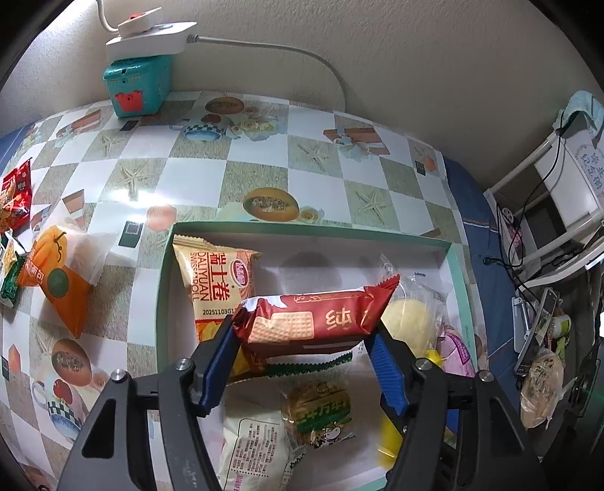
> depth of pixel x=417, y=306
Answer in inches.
6.7
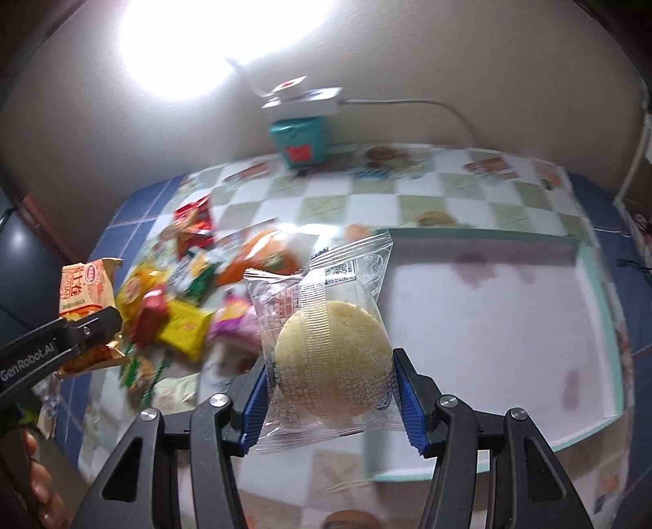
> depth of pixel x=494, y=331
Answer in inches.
8.1
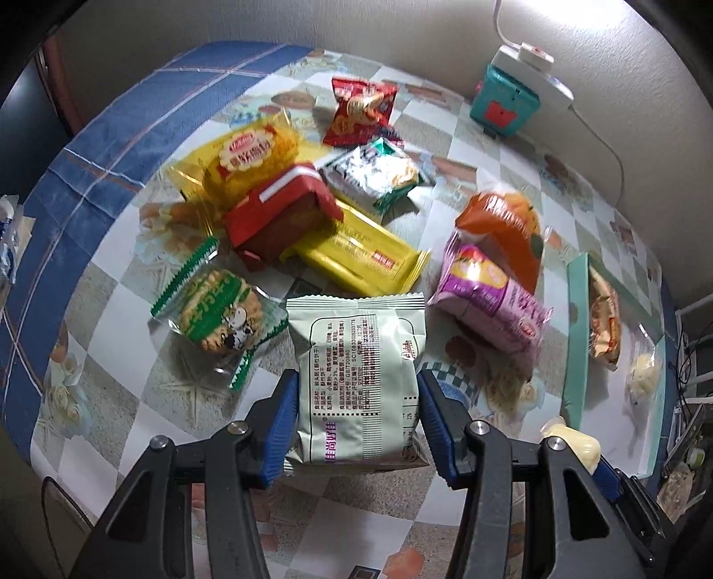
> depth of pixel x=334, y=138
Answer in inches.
8.8
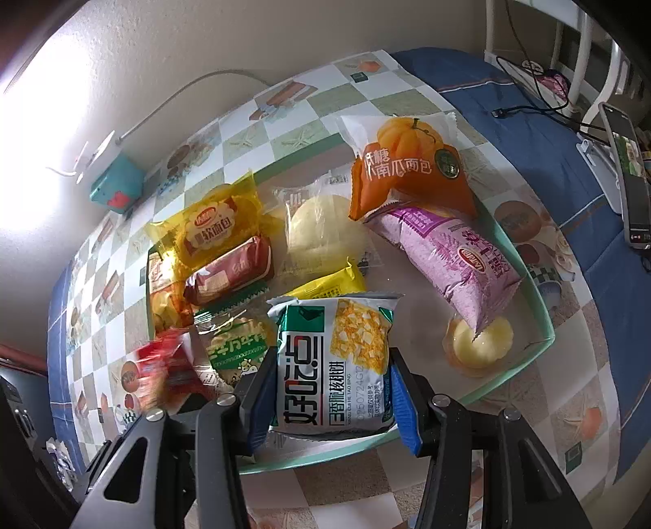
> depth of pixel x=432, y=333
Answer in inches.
6.3
